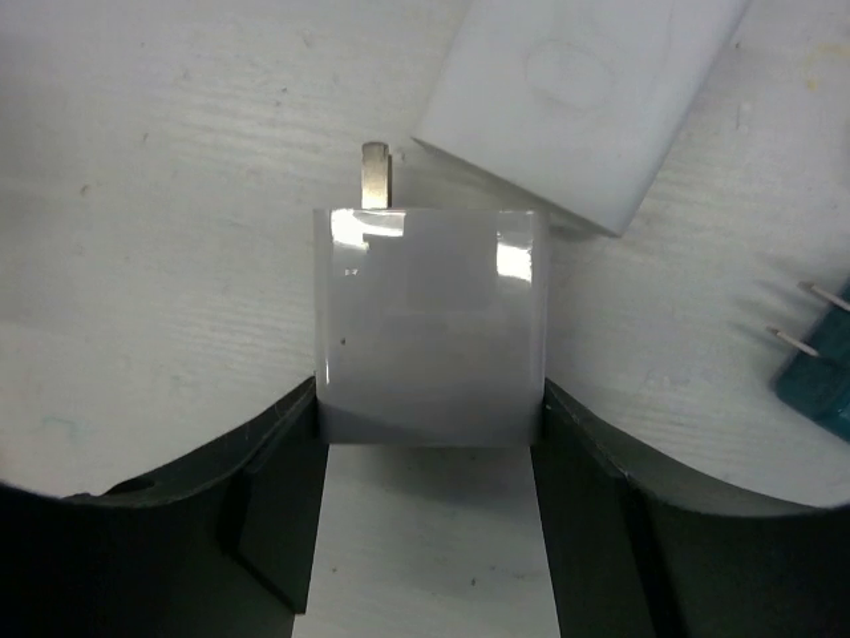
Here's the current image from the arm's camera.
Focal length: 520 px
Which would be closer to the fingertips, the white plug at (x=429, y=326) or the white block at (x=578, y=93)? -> the white plug
